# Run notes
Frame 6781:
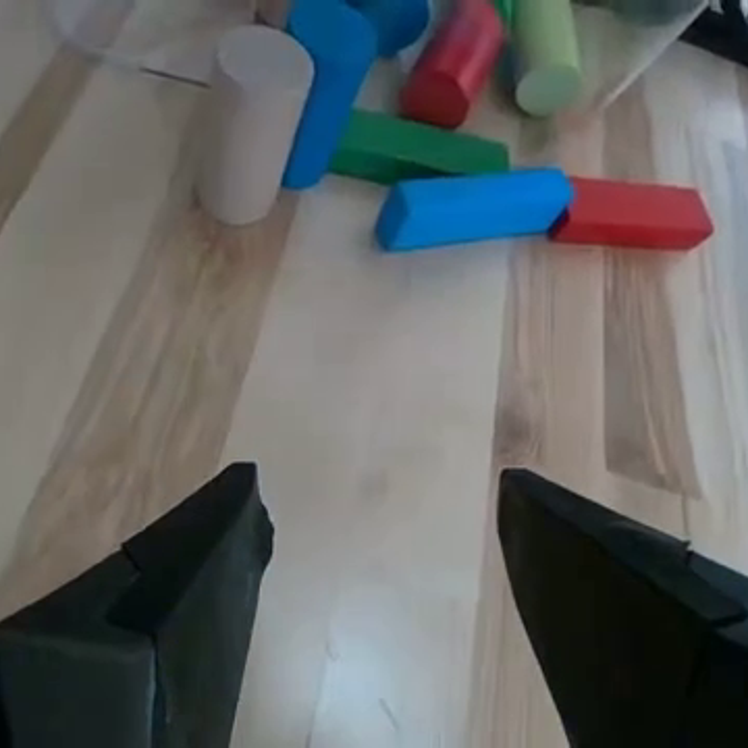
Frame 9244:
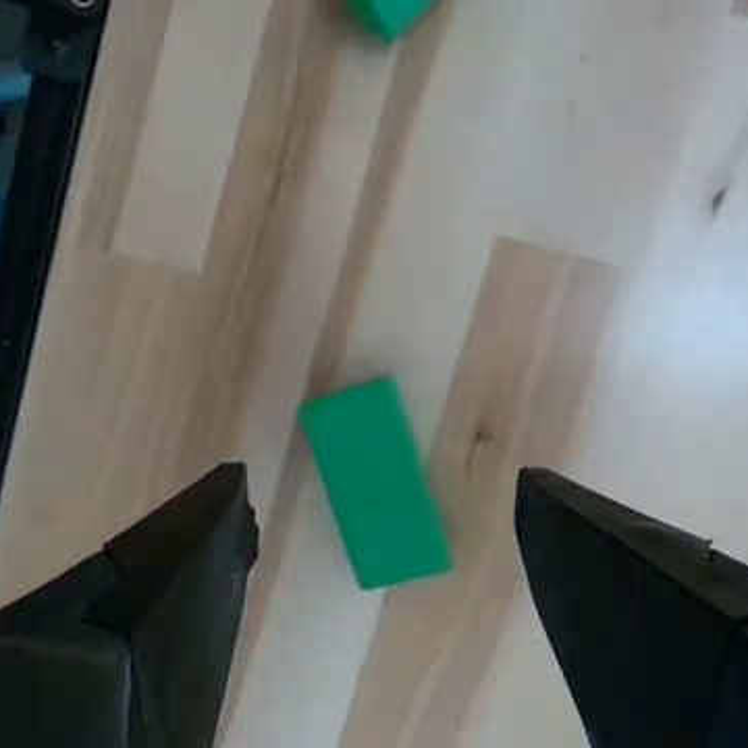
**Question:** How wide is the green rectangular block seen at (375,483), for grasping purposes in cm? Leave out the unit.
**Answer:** 3.0

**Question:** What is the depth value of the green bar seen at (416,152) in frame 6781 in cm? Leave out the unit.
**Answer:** 26.4

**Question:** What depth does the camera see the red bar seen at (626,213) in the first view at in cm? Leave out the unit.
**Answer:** 28.0

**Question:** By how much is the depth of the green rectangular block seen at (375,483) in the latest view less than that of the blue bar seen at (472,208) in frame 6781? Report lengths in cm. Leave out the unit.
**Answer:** 5.0

